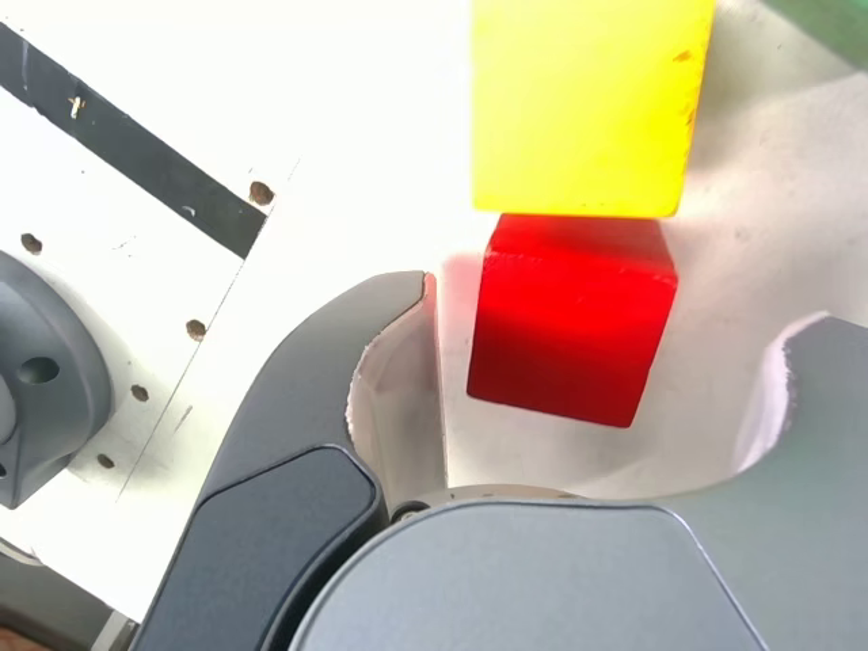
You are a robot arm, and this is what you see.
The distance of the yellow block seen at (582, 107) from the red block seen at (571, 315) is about 41 mm.
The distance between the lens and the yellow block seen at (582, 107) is 96 mm.
